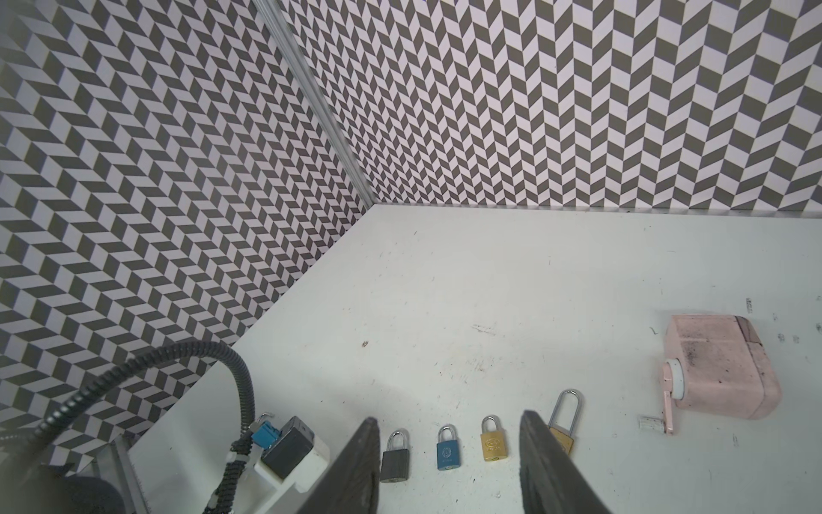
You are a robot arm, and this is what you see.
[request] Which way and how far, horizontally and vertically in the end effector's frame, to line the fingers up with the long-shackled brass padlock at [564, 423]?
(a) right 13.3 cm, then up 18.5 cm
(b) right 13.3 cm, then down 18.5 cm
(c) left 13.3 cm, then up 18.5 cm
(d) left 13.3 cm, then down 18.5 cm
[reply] b
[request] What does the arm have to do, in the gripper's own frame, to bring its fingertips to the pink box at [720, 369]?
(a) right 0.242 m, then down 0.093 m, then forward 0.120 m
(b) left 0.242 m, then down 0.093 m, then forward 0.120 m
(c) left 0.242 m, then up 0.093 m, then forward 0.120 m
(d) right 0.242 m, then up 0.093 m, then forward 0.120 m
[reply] a
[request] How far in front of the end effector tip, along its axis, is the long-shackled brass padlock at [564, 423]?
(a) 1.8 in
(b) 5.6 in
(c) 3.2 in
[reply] b
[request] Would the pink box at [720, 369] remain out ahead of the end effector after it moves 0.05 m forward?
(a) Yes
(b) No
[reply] a
